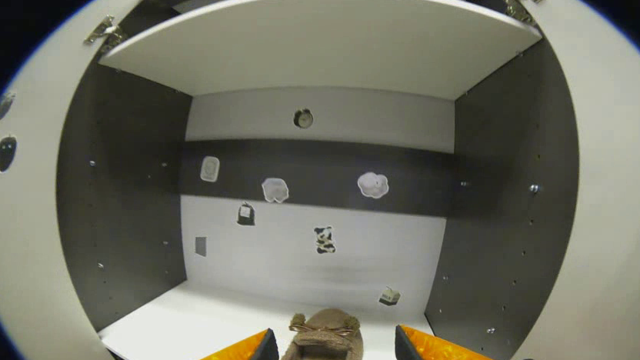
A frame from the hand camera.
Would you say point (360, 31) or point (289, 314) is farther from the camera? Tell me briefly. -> Point (289, 314).
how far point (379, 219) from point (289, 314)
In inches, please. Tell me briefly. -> About 10in, straight-line.
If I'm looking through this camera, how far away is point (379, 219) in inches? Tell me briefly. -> 15in from the camera.
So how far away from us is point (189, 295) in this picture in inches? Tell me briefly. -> Looks like 15in.
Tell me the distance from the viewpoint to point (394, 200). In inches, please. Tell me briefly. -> That's 15in.
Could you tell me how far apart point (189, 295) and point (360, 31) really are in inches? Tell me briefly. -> My estimate is 22in.
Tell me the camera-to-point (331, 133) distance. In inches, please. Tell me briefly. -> Point (331, 133) sits about 16in away.
